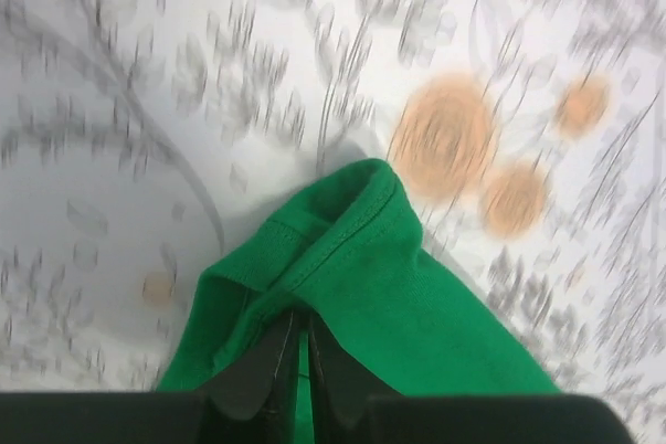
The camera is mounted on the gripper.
Q: What is the current distance between the fingertips and the green fabric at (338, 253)? Give it in millimeters. Roughly is fine.
A: Measured at the fingertips, my distance to the green fabric is 28 millimeters.
